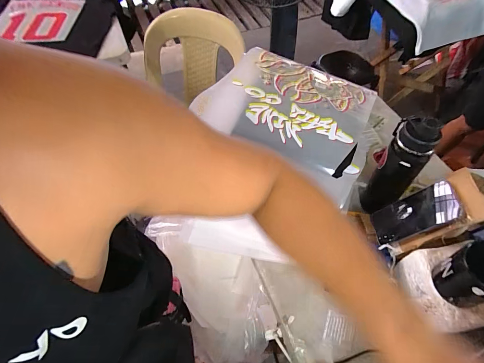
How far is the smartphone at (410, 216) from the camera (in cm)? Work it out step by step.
Edges: (375, 234), (457, 197)
Real span parallel to the image plane: about 17.7 cm
Span in pixels = sqrt((457 - 375)^2 + (234 - 197)^2) = 90 px
Focal length: about 280 px
Depth = focal length * real span / span in pixels = 280 * 17.7 / 90 = 55.1 cm
